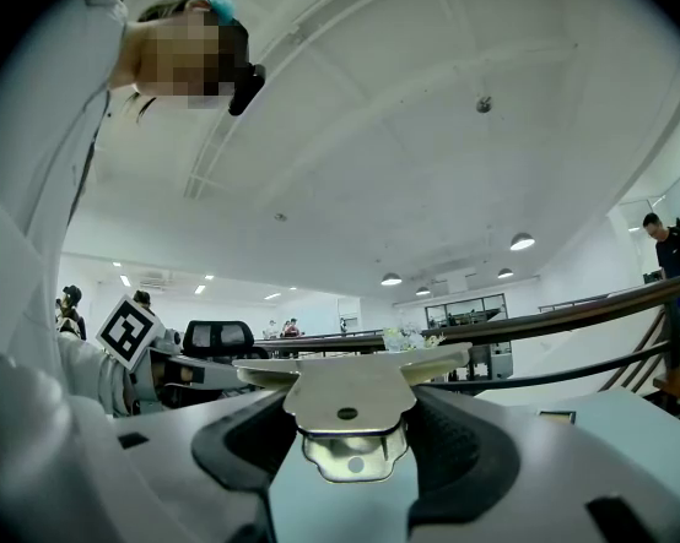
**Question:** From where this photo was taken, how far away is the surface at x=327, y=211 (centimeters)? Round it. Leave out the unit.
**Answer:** 360

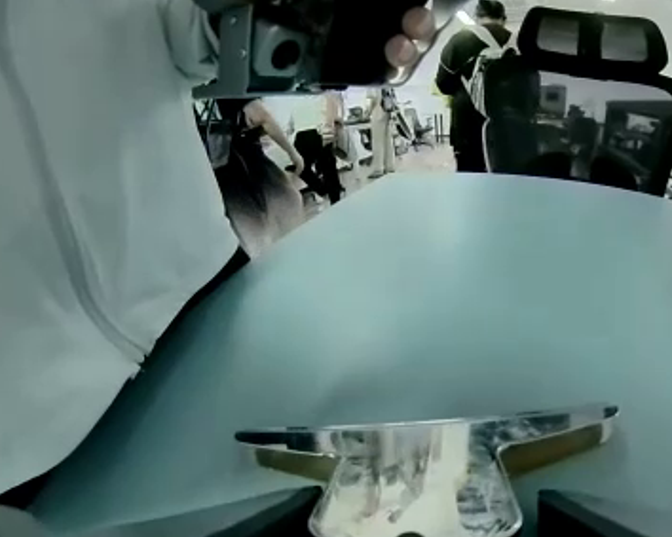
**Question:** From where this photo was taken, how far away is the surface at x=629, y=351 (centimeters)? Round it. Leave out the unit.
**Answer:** 10

